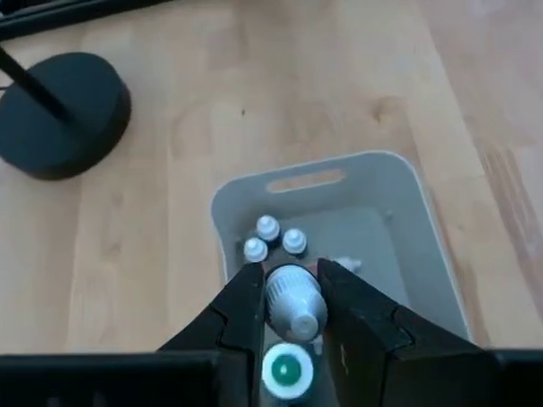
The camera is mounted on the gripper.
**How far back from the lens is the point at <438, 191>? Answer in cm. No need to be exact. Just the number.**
32

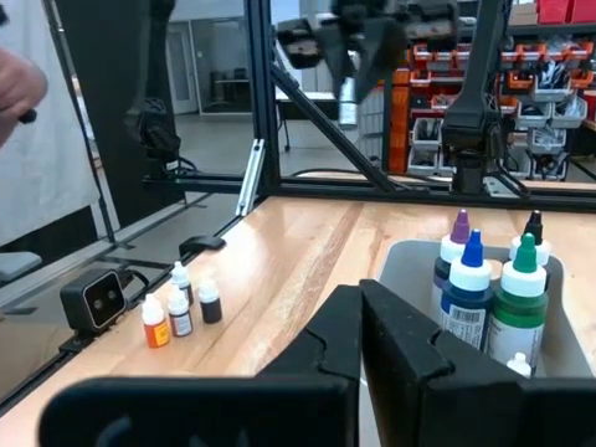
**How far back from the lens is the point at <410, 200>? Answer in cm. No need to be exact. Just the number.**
69

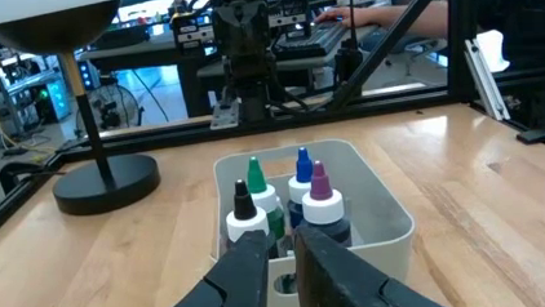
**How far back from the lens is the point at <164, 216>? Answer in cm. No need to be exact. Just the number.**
52

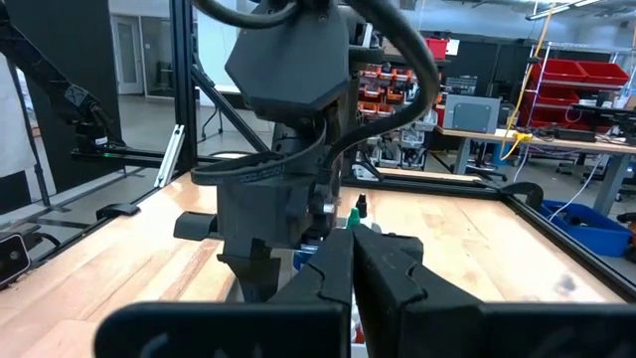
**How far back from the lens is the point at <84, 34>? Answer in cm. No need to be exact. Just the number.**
246

